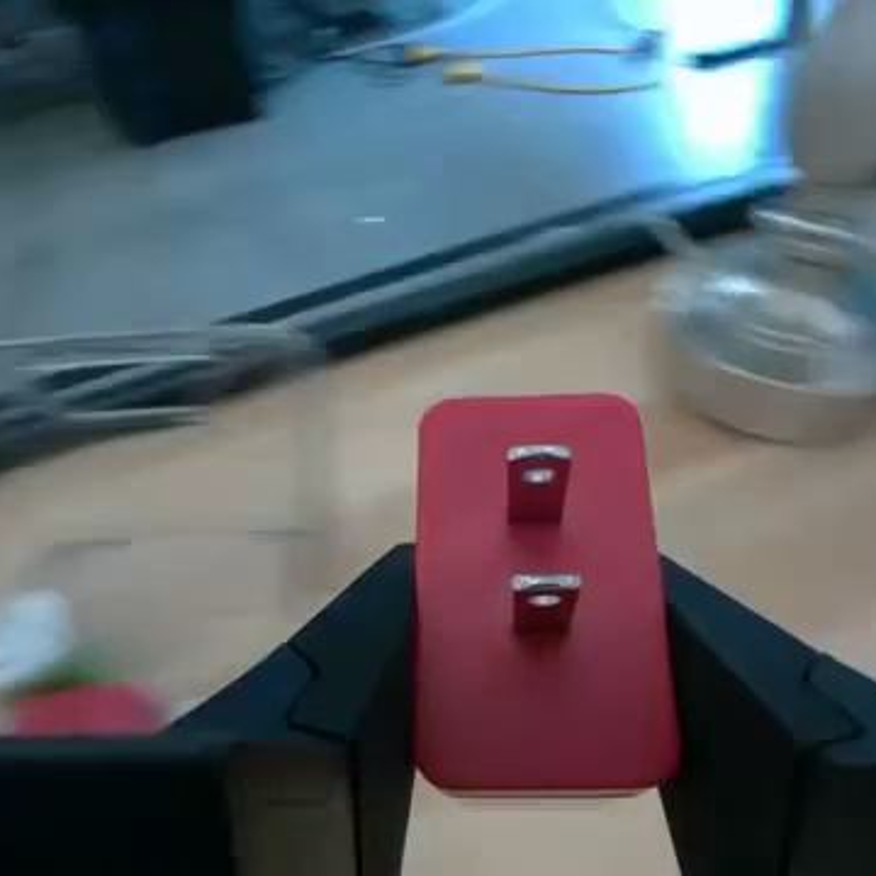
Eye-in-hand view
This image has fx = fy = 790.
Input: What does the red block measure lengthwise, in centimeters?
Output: 4.5 cm
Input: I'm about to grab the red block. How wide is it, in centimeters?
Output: 2.8 cm
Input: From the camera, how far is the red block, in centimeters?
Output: 7.8 cm
